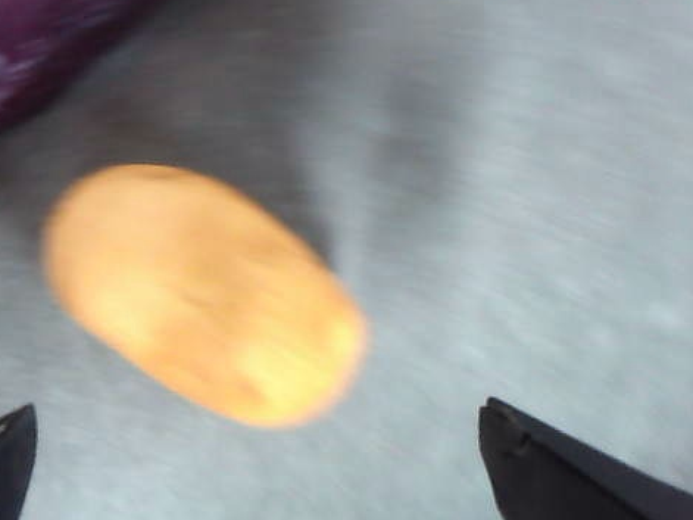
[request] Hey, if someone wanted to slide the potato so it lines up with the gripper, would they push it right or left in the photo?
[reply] right
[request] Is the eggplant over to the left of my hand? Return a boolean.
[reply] True
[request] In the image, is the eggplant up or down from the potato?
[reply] up
